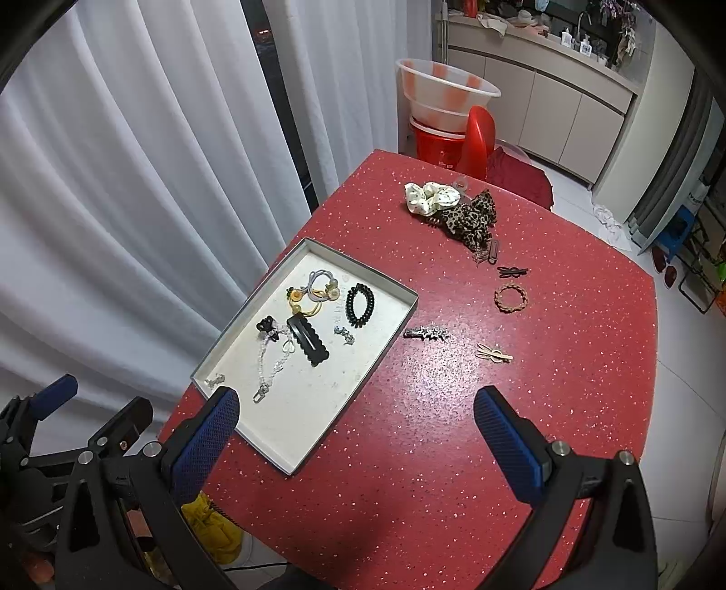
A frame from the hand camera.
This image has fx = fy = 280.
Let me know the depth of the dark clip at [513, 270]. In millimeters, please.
Roughly 404 mm

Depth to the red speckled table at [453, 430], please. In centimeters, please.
Roughly 31.8 cm

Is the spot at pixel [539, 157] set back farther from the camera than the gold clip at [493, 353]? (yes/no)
Yes

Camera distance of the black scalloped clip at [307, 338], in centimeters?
Roughly 38.8 cm

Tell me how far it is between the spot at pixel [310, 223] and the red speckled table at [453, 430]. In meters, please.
Roughly 0.422 m

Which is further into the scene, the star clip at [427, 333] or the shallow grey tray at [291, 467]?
The star clip

